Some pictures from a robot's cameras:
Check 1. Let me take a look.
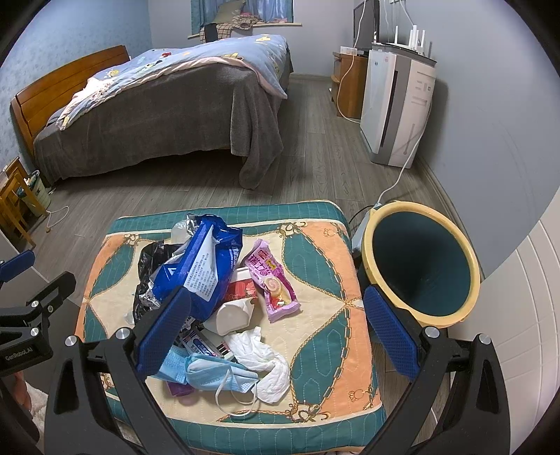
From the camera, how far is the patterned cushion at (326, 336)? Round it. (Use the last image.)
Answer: 26 cm
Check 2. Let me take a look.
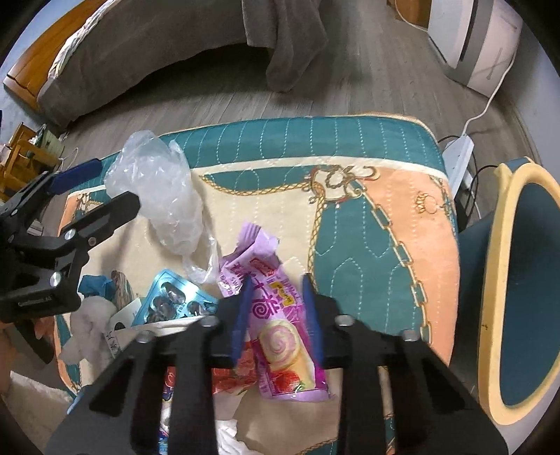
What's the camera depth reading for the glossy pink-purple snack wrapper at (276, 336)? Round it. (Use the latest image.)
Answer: 11 cm
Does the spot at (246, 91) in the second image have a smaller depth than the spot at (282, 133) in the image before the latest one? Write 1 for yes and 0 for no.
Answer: 1
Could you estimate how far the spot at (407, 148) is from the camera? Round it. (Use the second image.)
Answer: 14 cm
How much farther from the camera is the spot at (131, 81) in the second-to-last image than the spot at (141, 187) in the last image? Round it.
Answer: 48 cm
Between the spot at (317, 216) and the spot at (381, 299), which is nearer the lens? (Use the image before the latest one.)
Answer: the spot at (381, 299)
